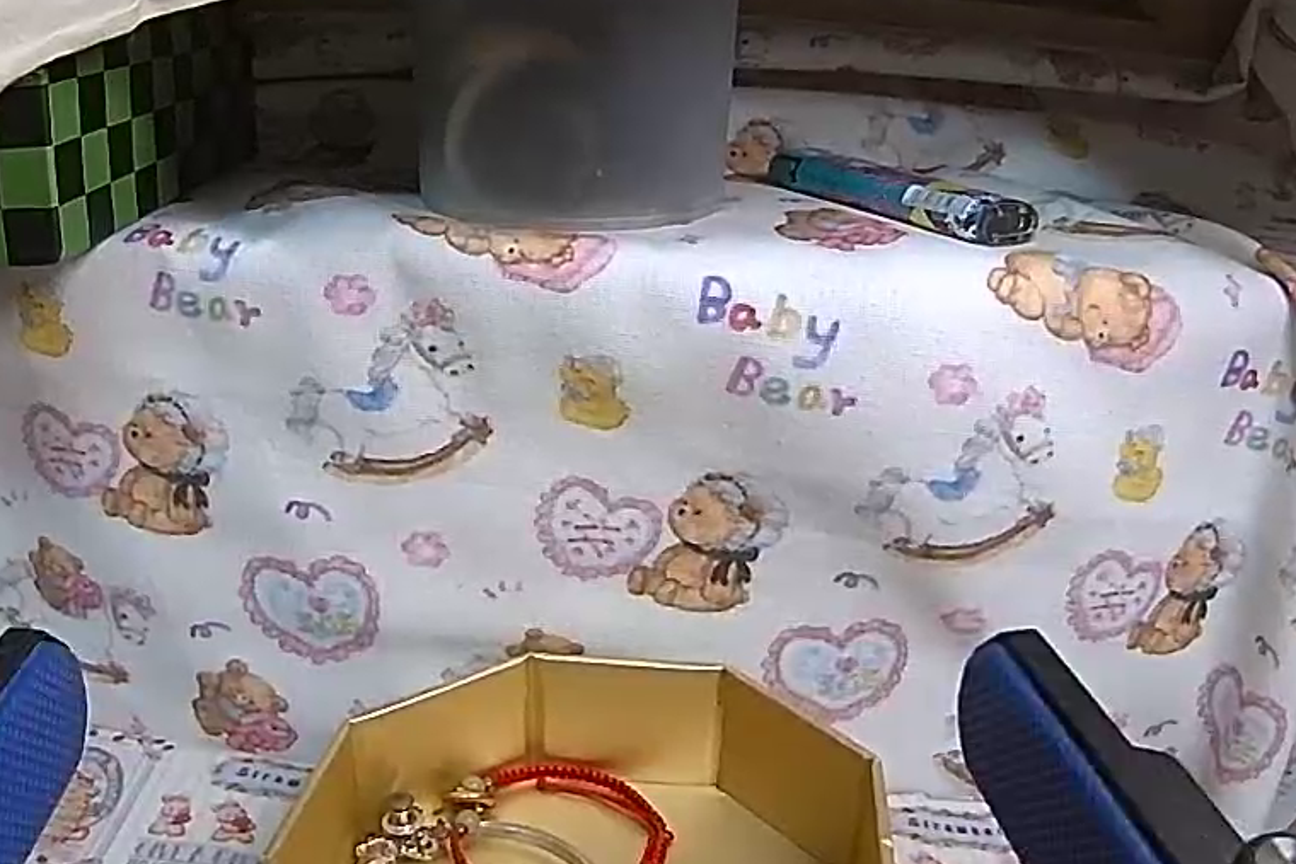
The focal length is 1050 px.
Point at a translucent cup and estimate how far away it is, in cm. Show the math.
Pixel: (575, 104)
Opposite edges: (414, 89), (729, 80)
Span in the image = √((729 - 414)² + (89 - 80)²) = 315 px
Physical span ≈ 7.6 cm
Distance = focal length · physical span / span in the image = 1050 · 7.6 / 315 = 25.3 cm
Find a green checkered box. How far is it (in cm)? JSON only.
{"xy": [12, 191], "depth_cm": 20.8}
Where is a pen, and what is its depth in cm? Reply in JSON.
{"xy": [899, 191], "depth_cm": 24.8}
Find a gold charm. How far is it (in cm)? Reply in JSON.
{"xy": [415, 823], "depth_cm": 23.2}
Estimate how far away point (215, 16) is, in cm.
29.0
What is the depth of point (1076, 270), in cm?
21.3
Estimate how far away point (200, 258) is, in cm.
23.1
